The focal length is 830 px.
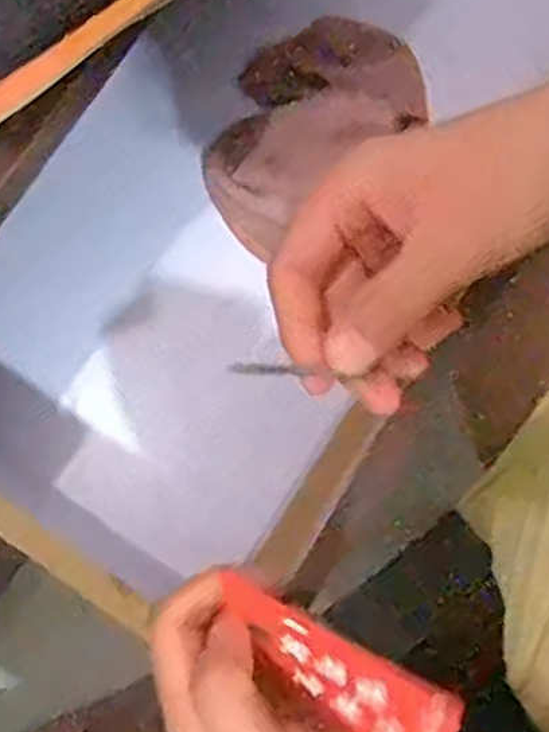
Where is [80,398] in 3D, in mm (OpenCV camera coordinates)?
(-115, 20, 490)

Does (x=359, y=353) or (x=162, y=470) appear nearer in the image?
(x=359, y=353)

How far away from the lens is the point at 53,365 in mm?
487

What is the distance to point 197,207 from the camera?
505 mm

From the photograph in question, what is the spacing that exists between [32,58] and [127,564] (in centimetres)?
27.9

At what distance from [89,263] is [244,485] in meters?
0.16

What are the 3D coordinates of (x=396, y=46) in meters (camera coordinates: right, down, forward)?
(0.075, -0.198, 0.510)

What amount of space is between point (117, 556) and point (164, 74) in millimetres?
286

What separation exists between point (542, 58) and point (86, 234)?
31.1cm

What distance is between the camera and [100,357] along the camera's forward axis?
49.4 cm

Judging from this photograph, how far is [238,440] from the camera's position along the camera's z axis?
1.629 feet

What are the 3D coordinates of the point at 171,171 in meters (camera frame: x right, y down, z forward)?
(-0.063, -0.118, 0.498)

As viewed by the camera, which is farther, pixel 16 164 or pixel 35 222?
pixel 35 222

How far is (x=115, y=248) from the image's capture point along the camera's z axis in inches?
19.35

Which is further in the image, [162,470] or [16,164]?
[162,470]

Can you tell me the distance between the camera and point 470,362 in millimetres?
549

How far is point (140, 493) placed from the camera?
19.15 inches

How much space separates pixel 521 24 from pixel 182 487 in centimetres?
36.2

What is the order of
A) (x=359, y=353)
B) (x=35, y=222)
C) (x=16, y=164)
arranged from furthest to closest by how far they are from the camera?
(x=35, y=222)
(x=16, y=164)
(x=359, y=353)

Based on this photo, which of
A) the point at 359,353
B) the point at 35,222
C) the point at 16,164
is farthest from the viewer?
the point at 35,222

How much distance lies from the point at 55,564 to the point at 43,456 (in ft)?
0.37

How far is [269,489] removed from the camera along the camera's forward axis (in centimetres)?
49.2

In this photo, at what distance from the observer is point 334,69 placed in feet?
1.62
